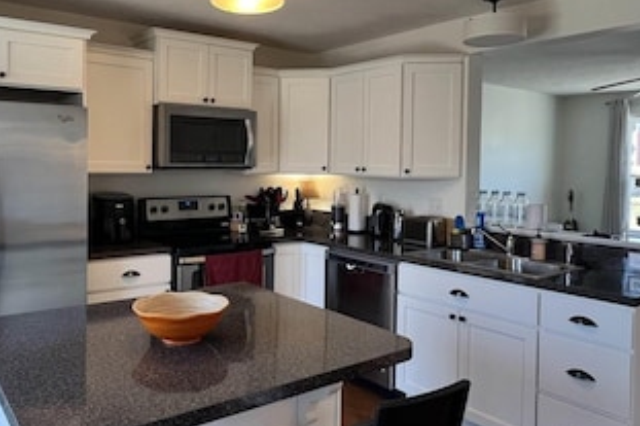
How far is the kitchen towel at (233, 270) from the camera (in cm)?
354.9
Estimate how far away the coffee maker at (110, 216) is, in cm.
347.9
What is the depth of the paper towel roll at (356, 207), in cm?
424.8
